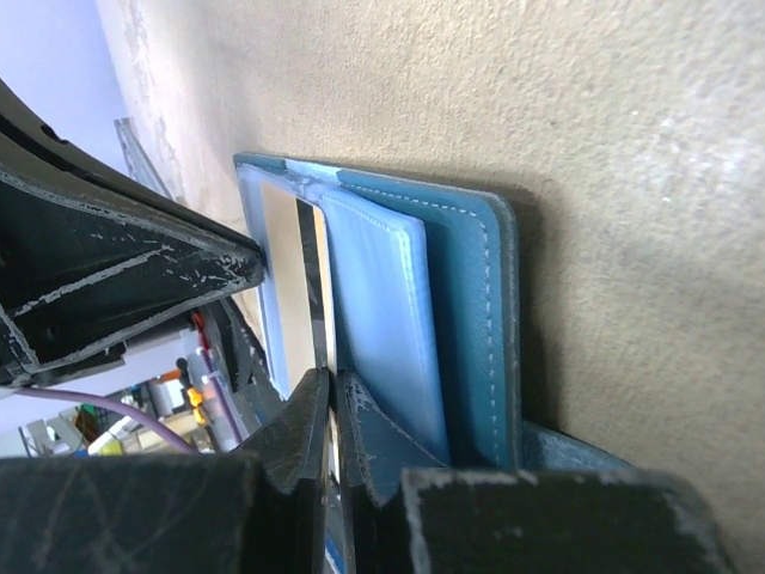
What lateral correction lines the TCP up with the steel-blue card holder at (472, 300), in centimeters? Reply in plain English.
Just about 2.3 centimeters to the right.
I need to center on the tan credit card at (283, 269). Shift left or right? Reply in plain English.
Left!
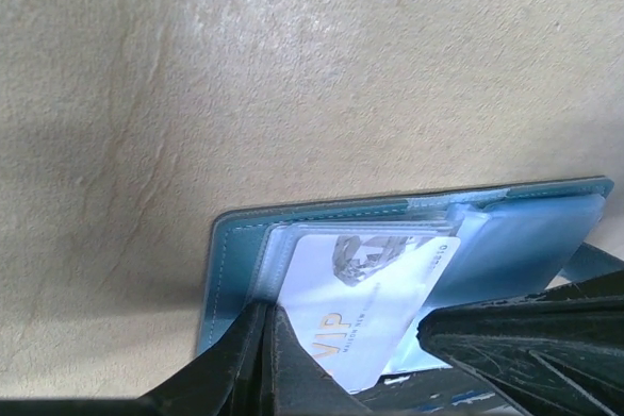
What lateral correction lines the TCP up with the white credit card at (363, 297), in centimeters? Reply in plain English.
Just about 3.3 centimeters to the right.
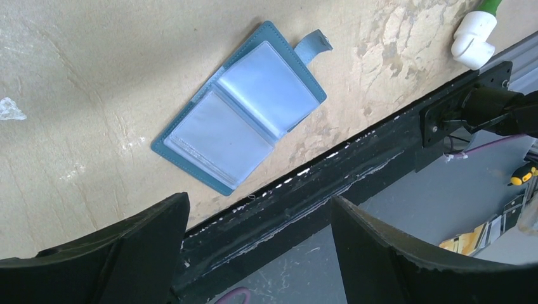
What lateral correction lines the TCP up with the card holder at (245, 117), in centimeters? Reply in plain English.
Just about 1.9 centimeters to the left.
